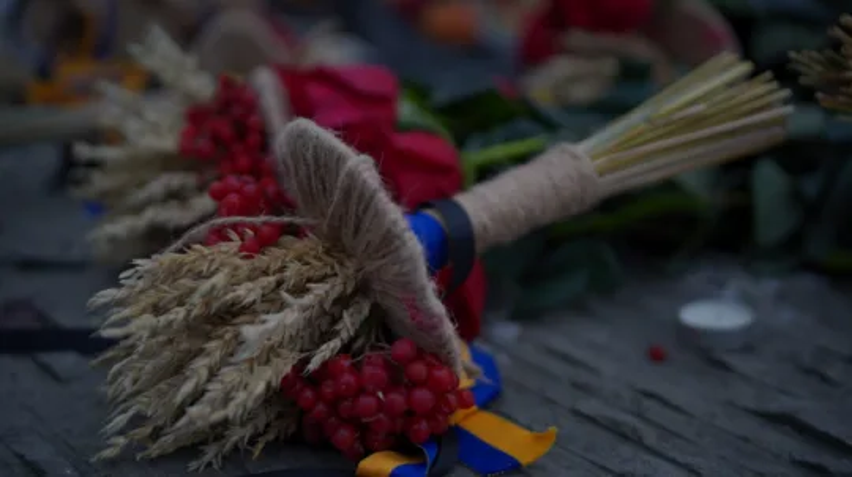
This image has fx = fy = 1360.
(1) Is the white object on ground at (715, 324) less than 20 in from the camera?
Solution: No
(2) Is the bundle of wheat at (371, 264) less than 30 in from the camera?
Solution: Yes
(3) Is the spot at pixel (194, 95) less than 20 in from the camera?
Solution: No
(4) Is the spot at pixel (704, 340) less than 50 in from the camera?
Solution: Yes
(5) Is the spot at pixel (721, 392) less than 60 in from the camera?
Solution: Yes
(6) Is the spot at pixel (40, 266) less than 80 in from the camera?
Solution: Yes
